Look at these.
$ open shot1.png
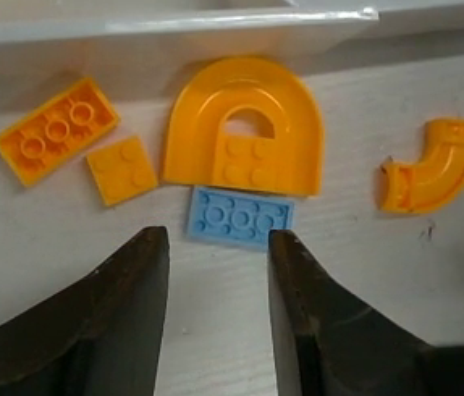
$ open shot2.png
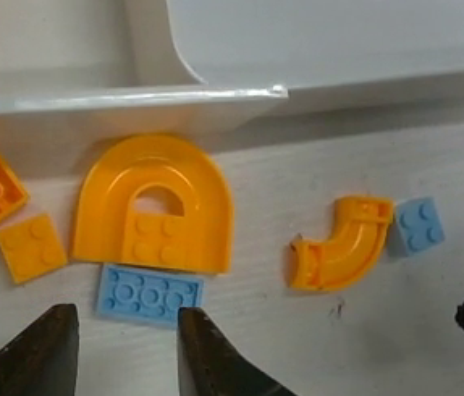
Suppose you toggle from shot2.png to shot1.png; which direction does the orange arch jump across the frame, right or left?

right

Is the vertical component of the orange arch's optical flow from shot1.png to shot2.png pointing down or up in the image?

down

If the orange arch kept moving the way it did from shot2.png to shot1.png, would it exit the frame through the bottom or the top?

the top

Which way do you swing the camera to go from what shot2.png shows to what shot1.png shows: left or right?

left

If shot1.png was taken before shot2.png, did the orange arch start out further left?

no

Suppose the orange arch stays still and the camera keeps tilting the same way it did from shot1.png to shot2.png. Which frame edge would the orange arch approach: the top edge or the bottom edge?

the bottom edge

